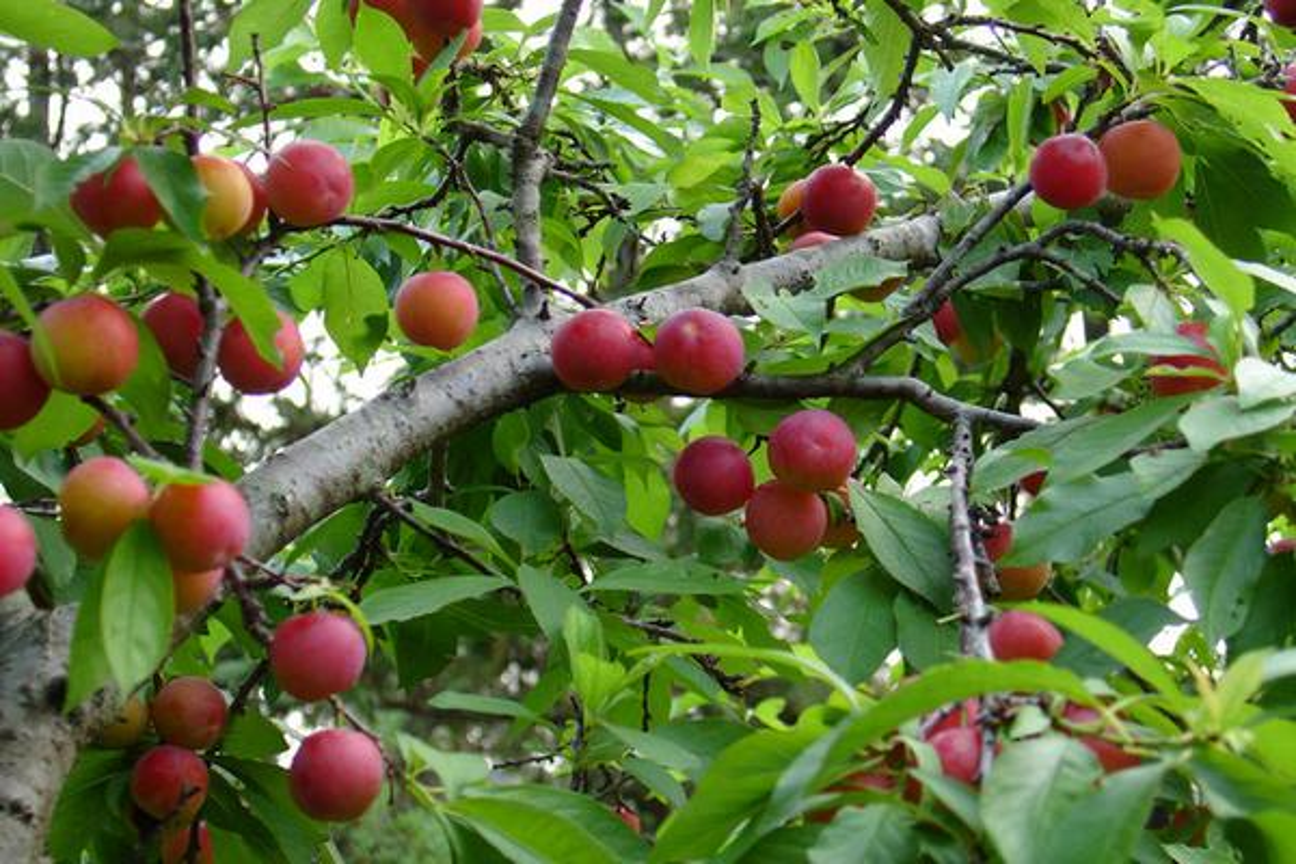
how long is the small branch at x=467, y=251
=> 3.5 in
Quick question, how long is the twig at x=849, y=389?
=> 5.9 in
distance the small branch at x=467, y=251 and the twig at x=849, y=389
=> 6.1 in
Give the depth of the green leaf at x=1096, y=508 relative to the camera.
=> 31.1 in
